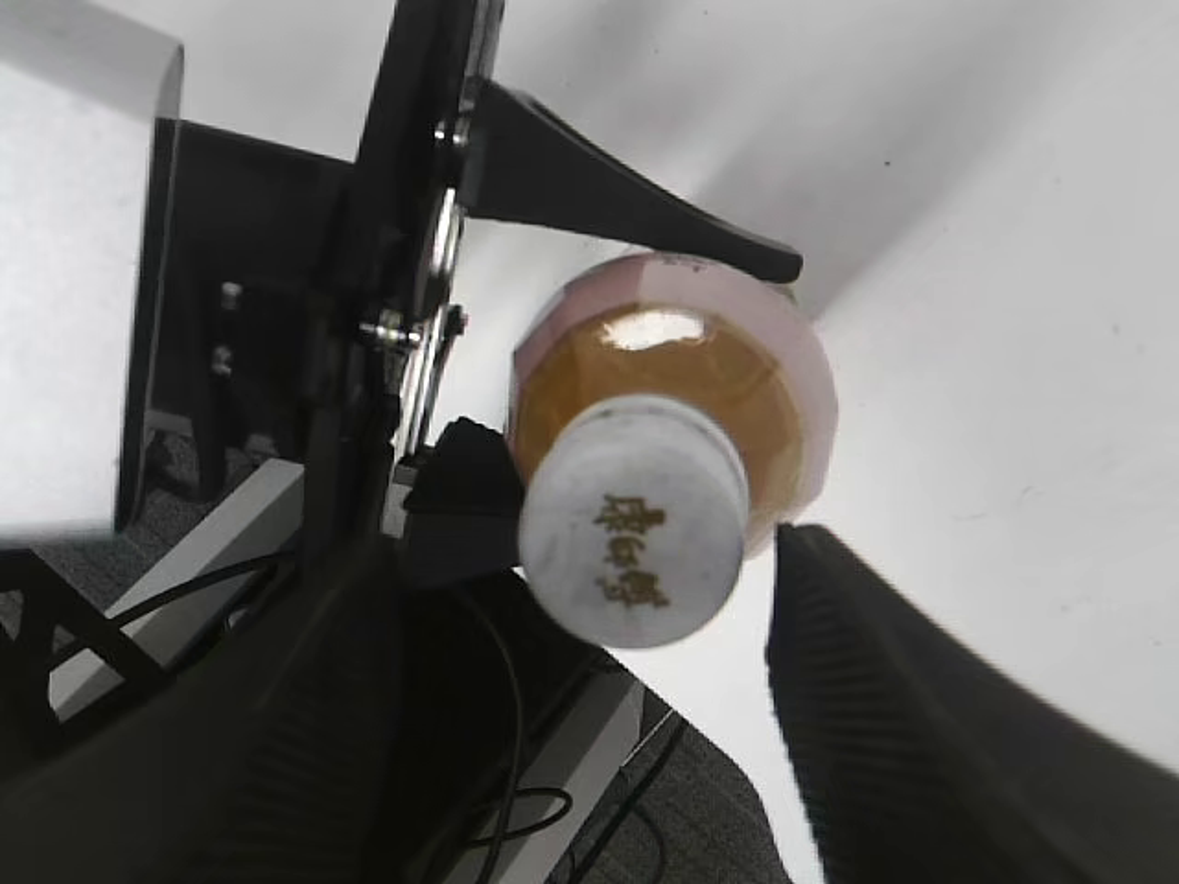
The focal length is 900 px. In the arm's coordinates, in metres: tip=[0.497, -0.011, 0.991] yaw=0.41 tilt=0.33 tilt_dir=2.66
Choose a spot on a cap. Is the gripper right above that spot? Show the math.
Cap: pixel (636, 523)
Going straight down, the gripper lands at: (585, 597)
Gap right in the image ≈ 0.010 m
Gap up in the image ≈ 0.014 m
Image right, in the arm's axes = (cos(yaw), sin(yaw)) = (cos(0.41), sin(0.41)) = (0.917, 0.399)
Image up, in the arm's axes = (-sin(yaw), cos(yaw)) = (-0.399, 0.917)
Move = gap right · image right + gap up · image up = 0.010 · (0.917, 0.399) + 0.014 · (-0.399, 0.917) = (0.004, 0.017) m
Goal = tip + move = (0.497, -0.011) + (0.004, 0.017) = (0.501, 0.006) m
Length of the move = √(0.004² + 0.017²) = 0.017 m
Lined up (within 0.02 m)? 0.017 < 0.02, so yes
